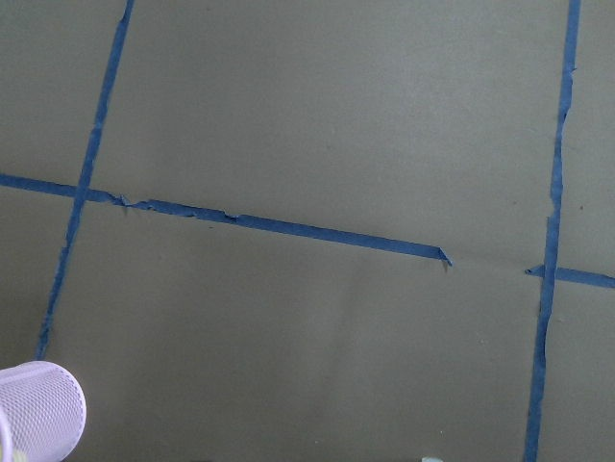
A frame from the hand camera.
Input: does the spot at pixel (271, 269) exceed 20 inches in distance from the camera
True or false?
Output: False.
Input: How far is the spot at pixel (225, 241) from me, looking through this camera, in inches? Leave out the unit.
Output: 14.6
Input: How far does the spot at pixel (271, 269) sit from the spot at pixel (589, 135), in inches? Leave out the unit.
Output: 11.5
